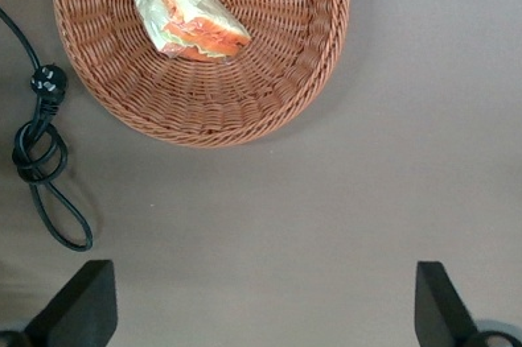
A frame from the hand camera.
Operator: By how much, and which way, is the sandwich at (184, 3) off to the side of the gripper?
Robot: 91 millimeters left
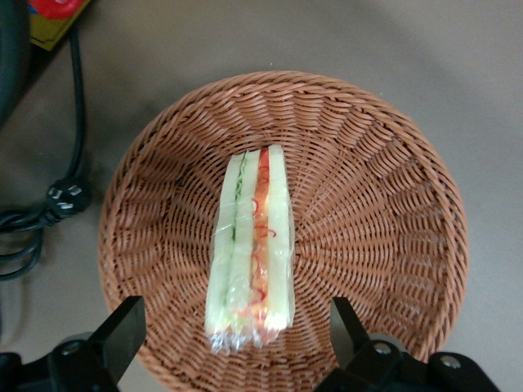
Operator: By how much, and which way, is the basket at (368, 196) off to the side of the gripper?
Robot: 104 millimeters right
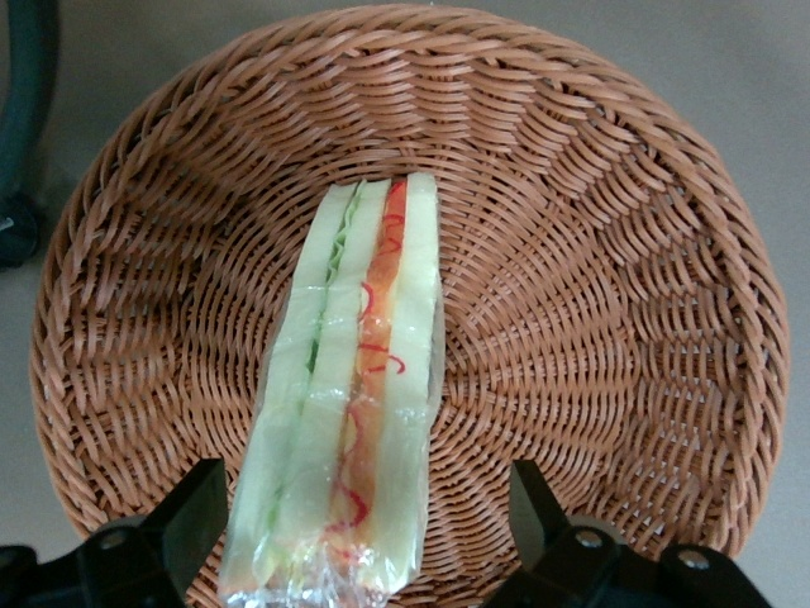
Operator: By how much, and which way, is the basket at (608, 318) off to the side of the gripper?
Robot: 102 millimeters right
